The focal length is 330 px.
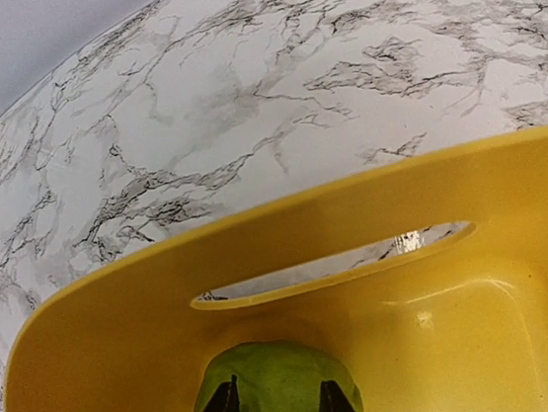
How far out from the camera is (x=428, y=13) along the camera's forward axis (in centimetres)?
17.2

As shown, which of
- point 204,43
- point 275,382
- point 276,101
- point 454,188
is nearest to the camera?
point 454,188

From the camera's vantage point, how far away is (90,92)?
260mm

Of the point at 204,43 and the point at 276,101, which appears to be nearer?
the point at 276,101

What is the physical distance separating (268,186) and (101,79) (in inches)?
7.85

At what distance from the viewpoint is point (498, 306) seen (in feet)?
0.408

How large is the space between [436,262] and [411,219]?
0.080m

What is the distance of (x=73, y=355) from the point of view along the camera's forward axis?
0.270 feet

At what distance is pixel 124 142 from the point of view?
0.747 feet

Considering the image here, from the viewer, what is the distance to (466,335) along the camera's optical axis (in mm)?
127

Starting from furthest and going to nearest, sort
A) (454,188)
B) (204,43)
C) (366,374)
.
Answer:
1. (204,43)
2. (366,374)
3. (454,188)

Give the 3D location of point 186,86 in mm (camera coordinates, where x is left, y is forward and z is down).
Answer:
(61, 219, -84)

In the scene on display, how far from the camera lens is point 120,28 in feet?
0.884

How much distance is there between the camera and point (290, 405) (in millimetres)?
91

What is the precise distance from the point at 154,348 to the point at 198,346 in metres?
0.036

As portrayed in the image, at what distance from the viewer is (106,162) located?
9.09 inches

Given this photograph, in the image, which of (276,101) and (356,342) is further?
(276,101)

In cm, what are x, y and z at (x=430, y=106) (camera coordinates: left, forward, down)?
(-8.4, 16.1, -5.4)

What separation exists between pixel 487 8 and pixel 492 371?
0.212 metres

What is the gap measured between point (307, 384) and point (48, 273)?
0.241m

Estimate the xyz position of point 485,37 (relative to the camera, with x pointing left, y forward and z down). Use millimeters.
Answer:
(-127, 157, -104)

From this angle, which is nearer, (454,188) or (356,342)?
(454,188)

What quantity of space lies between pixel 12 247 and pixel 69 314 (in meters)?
0.286
